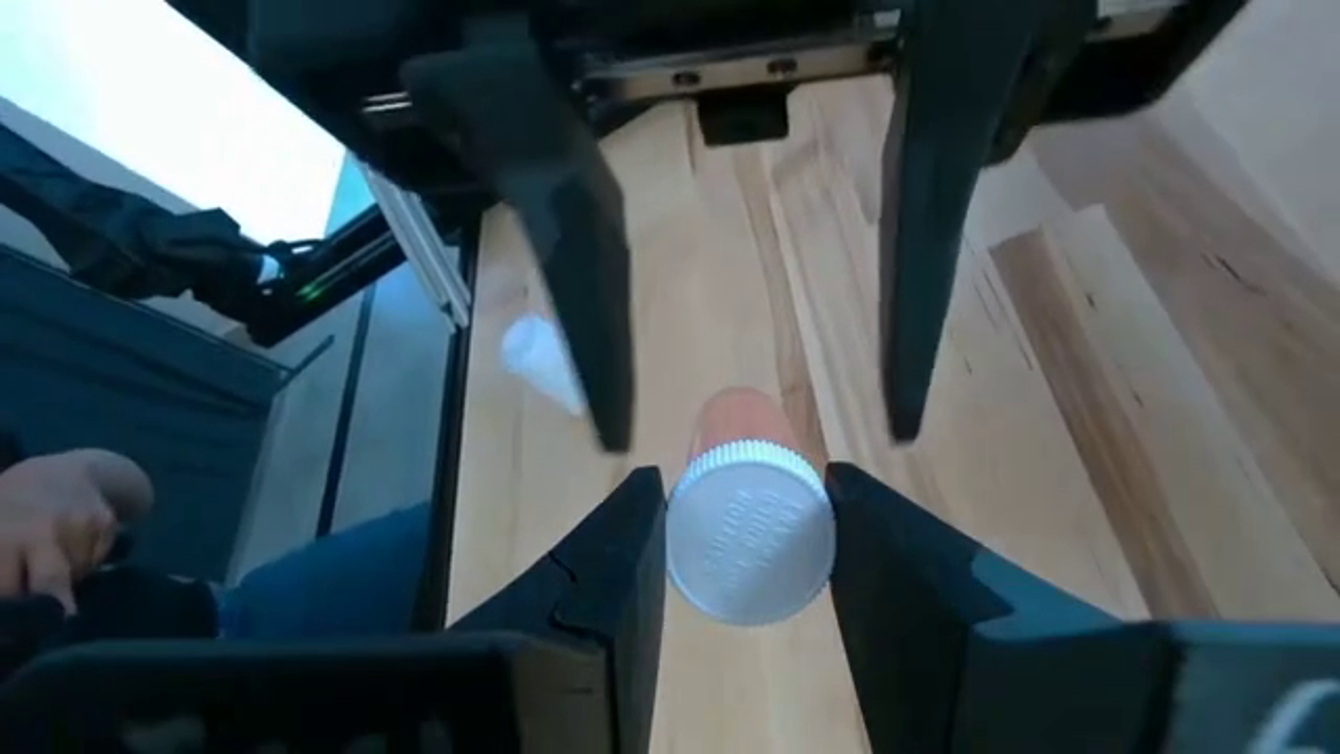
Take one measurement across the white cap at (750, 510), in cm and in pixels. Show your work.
Actual span ≈ 2.7 cm
Edges: (750, 440), (750, 625)
Apparent span = 625 - 440 = 185 px
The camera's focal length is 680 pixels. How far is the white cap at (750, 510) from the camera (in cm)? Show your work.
Depth = focal length × actual span / apparent span = 680 × 2.7 / 185 = 9.9 cm
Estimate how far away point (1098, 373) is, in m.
0.240
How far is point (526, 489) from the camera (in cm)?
37.1
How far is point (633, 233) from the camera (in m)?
0.416
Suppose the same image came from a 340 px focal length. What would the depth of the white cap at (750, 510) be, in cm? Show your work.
Depth = focal length × actual span / apparent span = 340 × 2.7 / 185 = 5.0 cm
